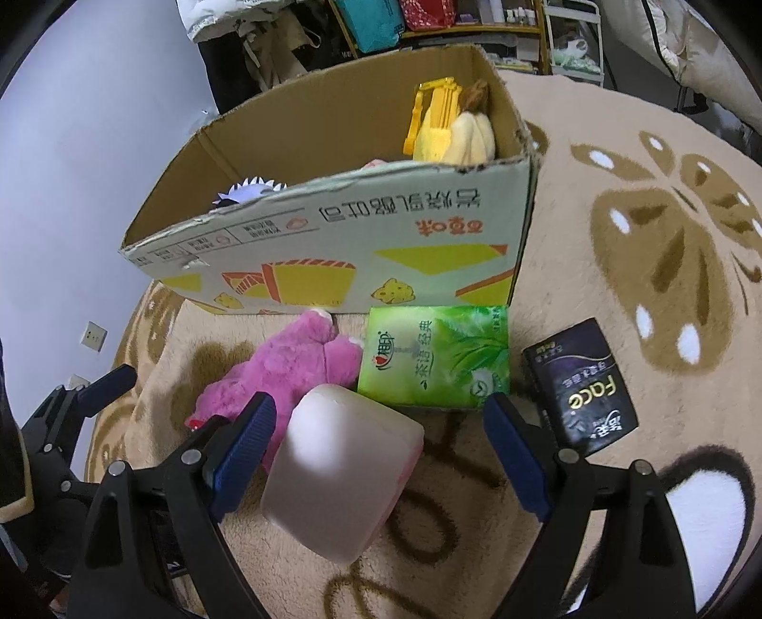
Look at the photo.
(1) Does moving the black packet at column 578, row 386 a short way to the left in the image take it farther from the pink plush?
Solution: no
(2) Would a robot be mistaken if it reported that the green tissue pack appears right of the pink plush in the camera image?
Solution: no
(3) If you average the pixel positions of the black packet at column 578, row 386 and the green tissue pack, is the result to the right or left of the green tissue pack?
Solution: right
